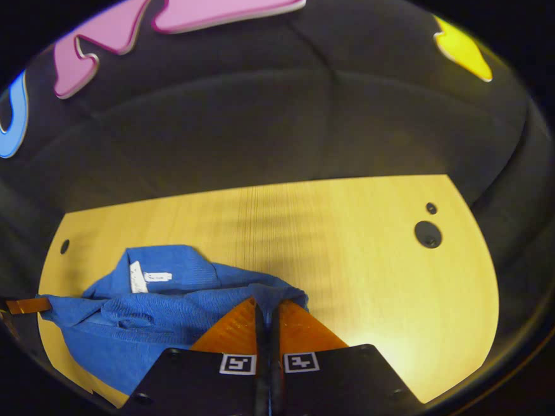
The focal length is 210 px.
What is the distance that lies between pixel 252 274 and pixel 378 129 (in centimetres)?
31.8

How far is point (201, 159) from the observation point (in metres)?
0.315

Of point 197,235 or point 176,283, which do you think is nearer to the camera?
point 176,283

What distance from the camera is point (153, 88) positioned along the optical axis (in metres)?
0.182

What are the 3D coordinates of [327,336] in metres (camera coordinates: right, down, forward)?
(0.026, 0.070, 0.078)

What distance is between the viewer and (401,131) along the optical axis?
27.5cm

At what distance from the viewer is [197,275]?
270 mm

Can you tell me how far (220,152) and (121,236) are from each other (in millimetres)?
318

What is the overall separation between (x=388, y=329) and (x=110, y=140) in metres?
0.533

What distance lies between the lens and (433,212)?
32.6 cm

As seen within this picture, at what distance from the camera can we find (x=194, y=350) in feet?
0.192

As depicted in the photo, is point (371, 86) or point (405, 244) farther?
point (405, 244)

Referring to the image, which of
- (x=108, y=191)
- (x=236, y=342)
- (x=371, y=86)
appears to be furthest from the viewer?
(x=108, y=191)

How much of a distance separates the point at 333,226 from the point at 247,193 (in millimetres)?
182

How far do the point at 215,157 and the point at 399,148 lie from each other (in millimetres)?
326

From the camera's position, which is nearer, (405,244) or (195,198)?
(405,244)

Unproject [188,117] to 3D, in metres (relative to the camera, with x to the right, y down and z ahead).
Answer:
(-0.120, -0.143, 0.236)

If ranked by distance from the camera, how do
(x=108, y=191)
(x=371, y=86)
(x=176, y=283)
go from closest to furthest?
(x=371, y=86), (x=176, y=283), (x=108, y=191)

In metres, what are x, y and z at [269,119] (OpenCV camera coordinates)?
(-0.010, -0.139, 0.257)

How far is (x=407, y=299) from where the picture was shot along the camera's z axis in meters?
0.224

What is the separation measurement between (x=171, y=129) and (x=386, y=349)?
1.525ft

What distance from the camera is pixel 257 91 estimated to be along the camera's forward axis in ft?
0.710

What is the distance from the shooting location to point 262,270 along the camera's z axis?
0.287 m
